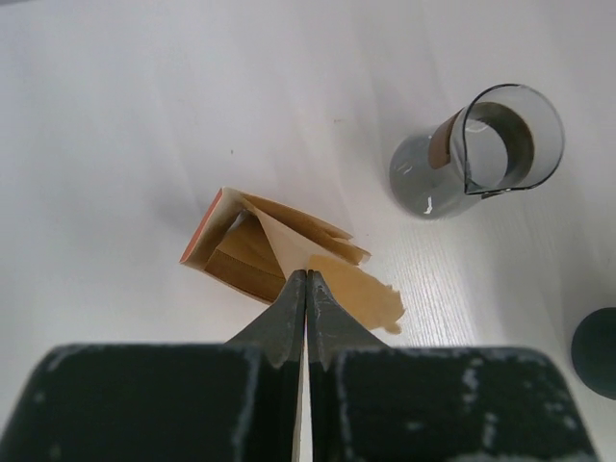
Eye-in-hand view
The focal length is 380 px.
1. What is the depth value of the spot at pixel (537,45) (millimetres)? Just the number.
389
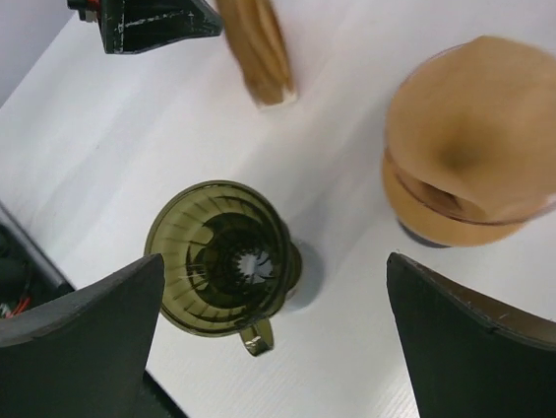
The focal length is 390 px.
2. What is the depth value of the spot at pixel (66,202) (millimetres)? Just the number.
566
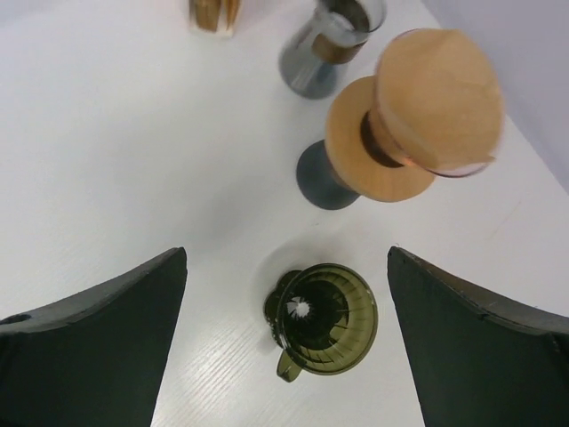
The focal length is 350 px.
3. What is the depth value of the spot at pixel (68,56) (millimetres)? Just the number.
385
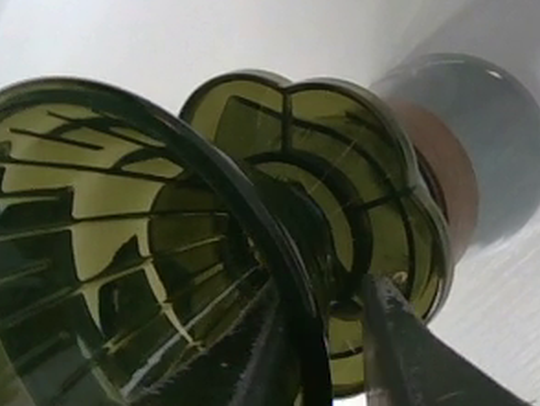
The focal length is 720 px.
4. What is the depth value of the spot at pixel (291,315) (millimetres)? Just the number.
118
